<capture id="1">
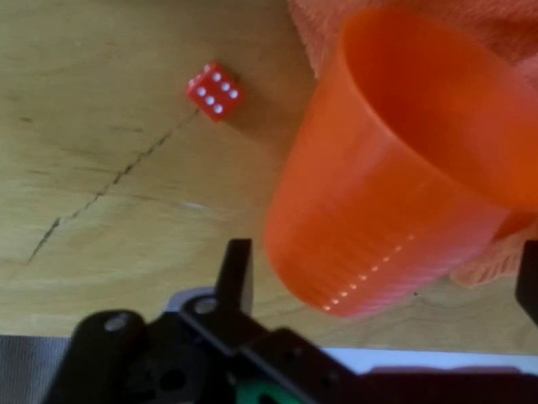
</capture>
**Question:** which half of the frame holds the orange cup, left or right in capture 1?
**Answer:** right

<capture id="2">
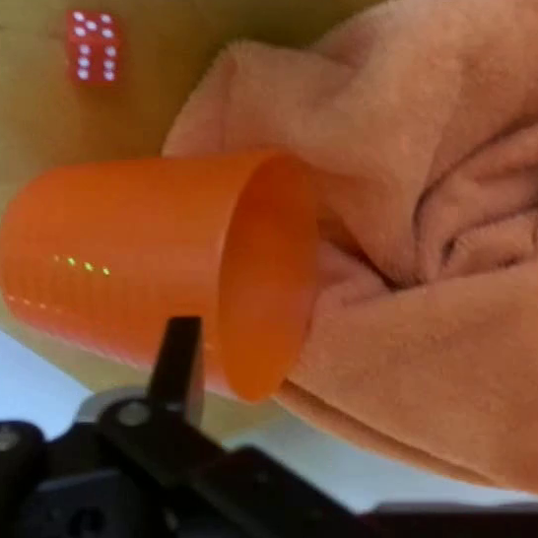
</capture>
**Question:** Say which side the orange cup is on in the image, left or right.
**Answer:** left

